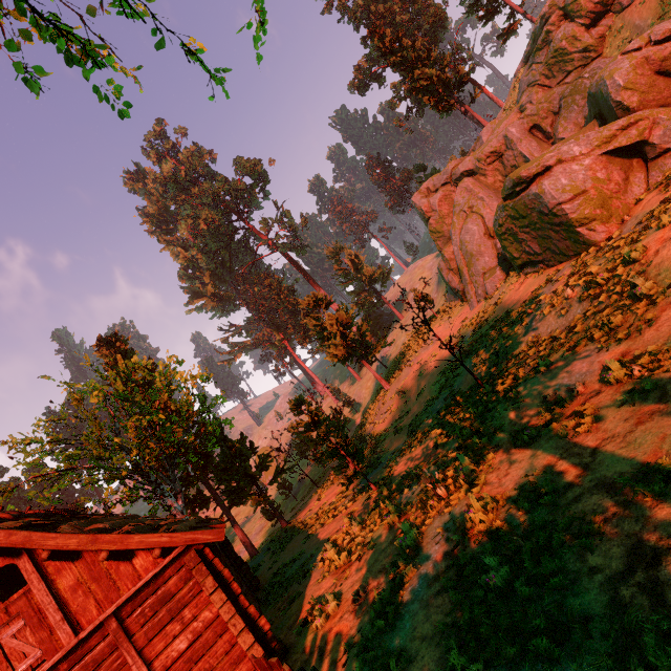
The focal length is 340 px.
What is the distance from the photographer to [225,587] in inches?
342

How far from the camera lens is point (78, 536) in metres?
8.05

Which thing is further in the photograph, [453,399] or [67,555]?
[453,399]

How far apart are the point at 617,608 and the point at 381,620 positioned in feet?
14.1

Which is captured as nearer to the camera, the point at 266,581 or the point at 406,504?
the point at 406,504

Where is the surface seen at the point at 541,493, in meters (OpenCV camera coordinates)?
(3.83, 2.94, 6.24)

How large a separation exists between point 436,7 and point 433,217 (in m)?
31.7

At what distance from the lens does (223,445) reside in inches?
880

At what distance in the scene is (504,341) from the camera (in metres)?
14.8

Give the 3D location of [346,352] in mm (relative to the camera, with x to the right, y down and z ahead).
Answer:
(947, 1489, 28875)

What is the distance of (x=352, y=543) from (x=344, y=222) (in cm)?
7382

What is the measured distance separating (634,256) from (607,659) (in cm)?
1088

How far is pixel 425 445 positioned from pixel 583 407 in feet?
24.6

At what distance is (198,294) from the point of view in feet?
216

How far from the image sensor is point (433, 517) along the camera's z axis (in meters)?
8.73

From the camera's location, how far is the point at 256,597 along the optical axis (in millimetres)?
13242

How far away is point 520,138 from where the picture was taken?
2477 centimetres

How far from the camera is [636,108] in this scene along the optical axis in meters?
15.0

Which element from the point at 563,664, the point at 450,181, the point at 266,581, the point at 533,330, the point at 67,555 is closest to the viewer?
the point at 563,664

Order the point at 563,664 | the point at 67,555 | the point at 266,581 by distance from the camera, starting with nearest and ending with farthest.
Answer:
the point at 563,664 → the point at 67,555 → the point at 266,581

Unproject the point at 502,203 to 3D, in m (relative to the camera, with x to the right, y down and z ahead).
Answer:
(9.38, -7.38, 18.81)

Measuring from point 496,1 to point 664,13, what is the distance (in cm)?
1778
